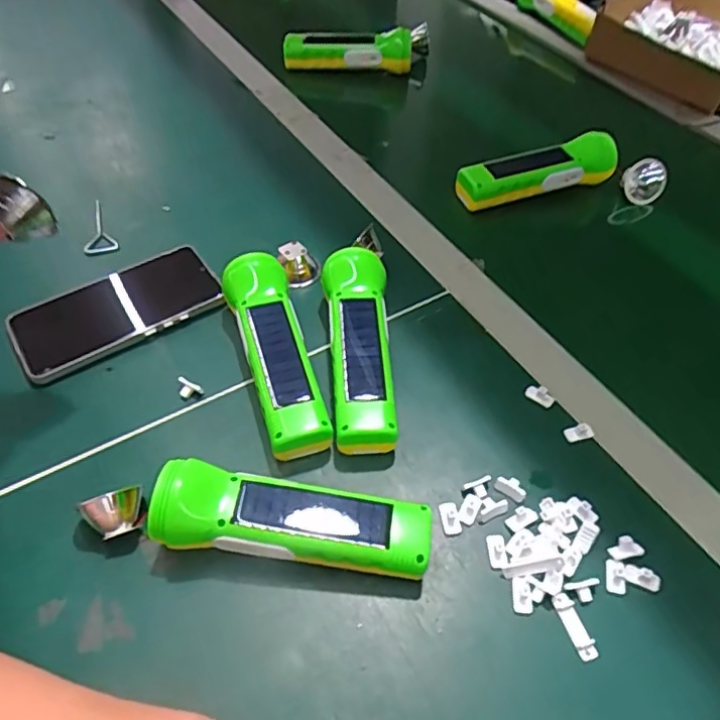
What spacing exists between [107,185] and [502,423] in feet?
1.601

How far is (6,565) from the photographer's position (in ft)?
1.176

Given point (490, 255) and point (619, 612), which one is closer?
point (619, 612)

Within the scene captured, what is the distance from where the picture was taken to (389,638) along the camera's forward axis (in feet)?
1.116

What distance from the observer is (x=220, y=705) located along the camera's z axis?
12.49 inches

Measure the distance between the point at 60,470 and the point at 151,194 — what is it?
0.366 metres

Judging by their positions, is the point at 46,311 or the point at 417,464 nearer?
the point at 417,464

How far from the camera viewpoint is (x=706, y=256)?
32.32 inches

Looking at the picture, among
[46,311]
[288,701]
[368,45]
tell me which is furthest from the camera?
[368,45]

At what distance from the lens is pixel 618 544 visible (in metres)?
0.373

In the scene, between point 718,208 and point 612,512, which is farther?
point 718,208

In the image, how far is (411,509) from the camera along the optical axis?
0.359 metres

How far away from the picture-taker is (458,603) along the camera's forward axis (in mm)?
355

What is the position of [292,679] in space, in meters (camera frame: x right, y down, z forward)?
(-0.037, 0.176, 0.326)

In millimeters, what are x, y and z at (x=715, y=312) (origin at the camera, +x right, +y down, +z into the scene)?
(448, -60, 746)

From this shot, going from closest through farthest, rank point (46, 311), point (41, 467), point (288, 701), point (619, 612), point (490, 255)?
1. point (288, 701)
2. point (619, 612)
3. point (41, 467)
4. point (46, 311)
5. point (490, 255)

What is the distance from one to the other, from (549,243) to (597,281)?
0.323 feet

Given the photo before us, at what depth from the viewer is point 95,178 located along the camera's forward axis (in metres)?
0.640

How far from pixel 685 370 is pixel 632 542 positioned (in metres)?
0.503

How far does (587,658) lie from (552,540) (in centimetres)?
6.8

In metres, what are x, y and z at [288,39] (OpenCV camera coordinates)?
(-0.094, -0.423, 0.783)

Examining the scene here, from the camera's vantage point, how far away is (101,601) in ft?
1.141
